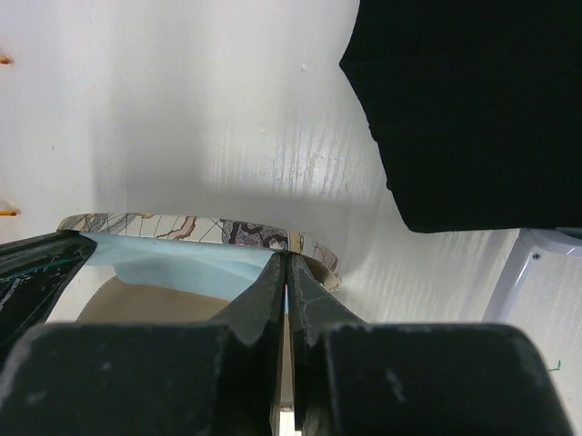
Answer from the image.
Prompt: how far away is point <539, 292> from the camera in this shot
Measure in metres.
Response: 0.16 m.

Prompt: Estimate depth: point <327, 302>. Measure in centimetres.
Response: 9 cm.

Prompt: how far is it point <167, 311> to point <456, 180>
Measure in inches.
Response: 7 in.

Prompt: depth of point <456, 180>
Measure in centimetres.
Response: 14 cm.

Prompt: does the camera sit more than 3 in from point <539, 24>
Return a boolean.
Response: True

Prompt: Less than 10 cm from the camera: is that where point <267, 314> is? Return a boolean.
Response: True

